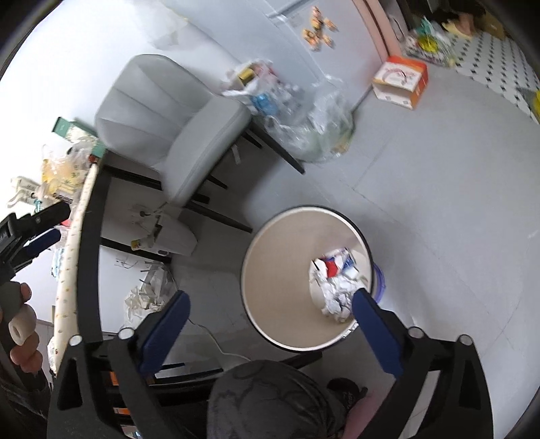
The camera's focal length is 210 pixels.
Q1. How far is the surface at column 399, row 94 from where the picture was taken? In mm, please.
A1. 626 millimetres

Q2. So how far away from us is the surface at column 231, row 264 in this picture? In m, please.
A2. 1.025 metres

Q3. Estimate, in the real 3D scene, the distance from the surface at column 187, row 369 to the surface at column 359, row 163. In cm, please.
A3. 148.7 centimetres

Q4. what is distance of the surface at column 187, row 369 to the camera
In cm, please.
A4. 103.5 centimetres

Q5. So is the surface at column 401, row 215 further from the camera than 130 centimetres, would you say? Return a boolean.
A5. False

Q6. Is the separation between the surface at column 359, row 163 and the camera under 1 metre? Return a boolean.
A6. True

